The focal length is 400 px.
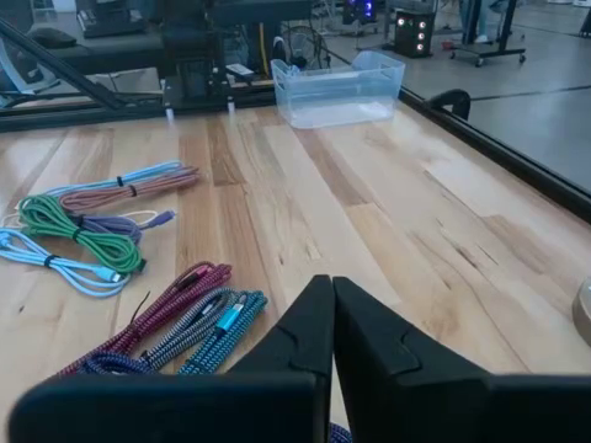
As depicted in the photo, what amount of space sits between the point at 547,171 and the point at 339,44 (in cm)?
511.9

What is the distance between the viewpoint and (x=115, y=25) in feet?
3.348

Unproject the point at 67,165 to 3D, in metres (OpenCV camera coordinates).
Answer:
(-0.311, -0.076, 0.541)

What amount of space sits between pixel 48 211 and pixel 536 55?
5570 millimetres

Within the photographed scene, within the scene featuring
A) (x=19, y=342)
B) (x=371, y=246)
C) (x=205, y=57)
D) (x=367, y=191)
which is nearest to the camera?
(x=19, y=342)

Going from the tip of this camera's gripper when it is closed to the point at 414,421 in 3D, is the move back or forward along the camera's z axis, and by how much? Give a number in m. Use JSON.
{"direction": "back", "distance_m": 0.057}

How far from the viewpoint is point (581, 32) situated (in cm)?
508.7

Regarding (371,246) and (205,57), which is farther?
(205,57)

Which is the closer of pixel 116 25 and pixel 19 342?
pixel 19 342

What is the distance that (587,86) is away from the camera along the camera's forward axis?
3683 millimetres

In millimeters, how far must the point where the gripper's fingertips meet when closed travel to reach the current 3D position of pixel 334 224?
299

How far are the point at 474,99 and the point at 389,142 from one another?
3355mm

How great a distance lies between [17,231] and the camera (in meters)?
0.390

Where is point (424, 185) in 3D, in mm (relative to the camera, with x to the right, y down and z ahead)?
(151, -43, 471)

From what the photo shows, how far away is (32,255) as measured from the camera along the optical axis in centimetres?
36.2

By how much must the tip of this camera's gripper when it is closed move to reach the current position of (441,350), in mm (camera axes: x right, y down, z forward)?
(14, 2, -43)

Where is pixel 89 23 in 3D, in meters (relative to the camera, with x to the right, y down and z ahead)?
(-0.529, -0.507, 1.019)

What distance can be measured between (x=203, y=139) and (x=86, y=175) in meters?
0.172

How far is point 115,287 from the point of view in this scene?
13.11 inches

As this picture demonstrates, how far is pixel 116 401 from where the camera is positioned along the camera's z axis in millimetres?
35

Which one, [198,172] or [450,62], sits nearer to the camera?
[198,172]

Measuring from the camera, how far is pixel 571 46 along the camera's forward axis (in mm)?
4950

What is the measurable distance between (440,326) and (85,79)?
0.649m

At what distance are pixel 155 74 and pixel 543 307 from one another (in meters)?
0.988

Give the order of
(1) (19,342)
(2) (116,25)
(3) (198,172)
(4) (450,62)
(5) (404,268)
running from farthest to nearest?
(4) (450,62) > (2) (116,25) > (3) (198,172) > (5) (404,268) > (1) (19,342)

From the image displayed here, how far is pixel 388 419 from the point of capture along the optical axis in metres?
0.061

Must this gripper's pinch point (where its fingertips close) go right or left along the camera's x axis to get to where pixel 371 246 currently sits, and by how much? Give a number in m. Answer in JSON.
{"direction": "right", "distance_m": 0.061}
